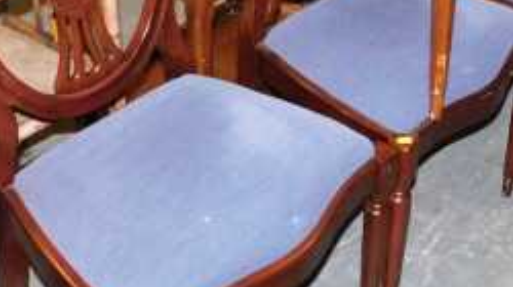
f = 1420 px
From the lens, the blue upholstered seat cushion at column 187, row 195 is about 1.84 metres away.
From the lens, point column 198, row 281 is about 1.77 metres away.
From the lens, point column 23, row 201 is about 1.89 metres away.
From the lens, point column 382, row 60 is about 2.13 metres away.
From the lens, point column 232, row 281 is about 1.79 metres away.
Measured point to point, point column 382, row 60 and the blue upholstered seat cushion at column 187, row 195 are 0.42 metres apart.
